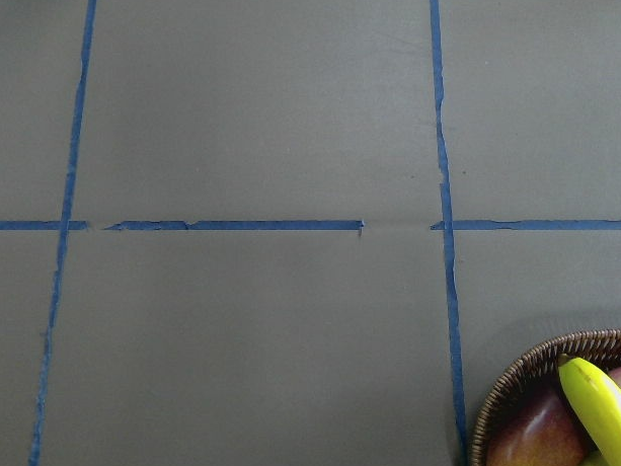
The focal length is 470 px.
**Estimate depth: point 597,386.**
about 35.6 cm

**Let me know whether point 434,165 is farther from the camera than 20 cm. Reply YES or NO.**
YES

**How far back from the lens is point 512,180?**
about 49.1 cm

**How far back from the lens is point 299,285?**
about 46.8 cm

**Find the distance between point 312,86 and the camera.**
about 51.7 cm

